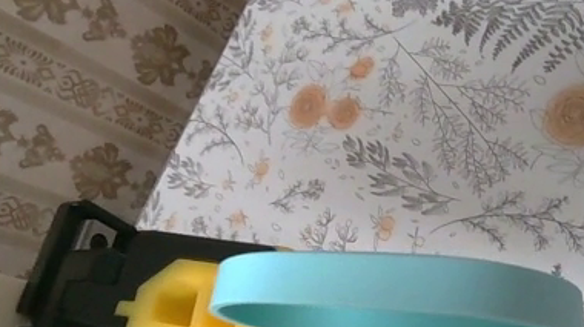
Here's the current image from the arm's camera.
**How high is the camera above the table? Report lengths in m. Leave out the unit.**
0.357

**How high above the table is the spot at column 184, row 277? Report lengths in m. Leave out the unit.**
0.268

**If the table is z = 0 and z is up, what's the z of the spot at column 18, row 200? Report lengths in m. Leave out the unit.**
0.087

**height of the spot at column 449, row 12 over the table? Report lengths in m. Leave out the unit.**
0.000

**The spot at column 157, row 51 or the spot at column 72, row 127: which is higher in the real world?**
spot at column 72, row 127

